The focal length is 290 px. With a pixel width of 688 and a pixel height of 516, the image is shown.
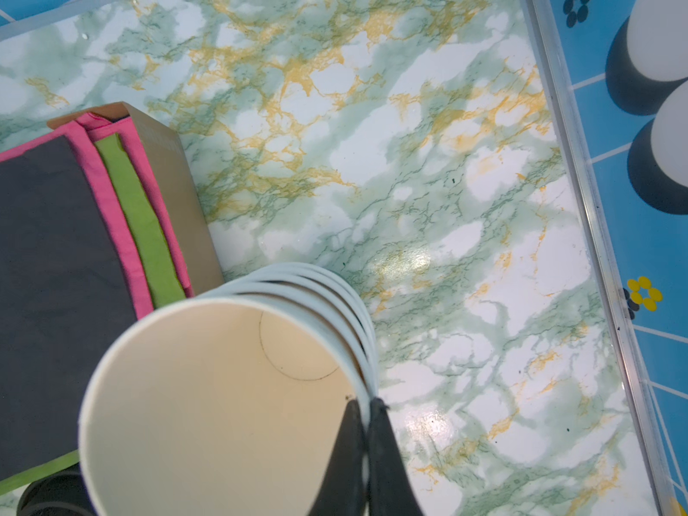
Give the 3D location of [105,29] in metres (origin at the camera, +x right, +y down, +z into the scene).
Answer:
(-0.209, -0.189, 0.261)

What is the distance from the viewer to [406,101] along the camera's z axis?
0.248 m

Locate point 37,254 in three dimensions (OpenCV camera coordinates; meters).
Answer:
(-0.216, -0.003, 0.217)

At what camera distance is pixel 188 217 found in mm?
241

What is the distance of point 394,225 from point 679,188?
230 mm

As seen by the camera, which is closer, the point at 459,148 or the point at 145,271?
the point at 145,271

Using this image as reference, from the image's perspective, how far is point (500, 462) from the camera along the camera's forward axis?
259 millimetres

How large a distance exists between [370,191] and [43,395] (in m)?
0.276

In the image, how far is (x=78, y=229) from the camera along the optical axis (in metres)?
0.219

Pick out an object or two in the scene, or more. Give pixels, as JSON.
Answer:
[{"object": "top cup", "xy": [216, 402]}]

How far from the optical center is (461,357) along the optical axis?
10.10 inches

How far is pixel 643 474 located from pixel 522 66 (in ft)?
1.197

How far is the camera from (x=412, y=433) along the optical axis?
26.2 centimetres

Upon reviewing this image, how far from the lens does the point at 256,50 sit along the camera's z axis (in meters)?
0.254

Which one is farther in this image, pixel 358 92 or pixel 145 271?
pixel 358 92

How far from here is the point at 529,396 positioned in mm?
255

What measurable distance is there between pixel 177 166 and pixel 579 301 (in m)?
0.365
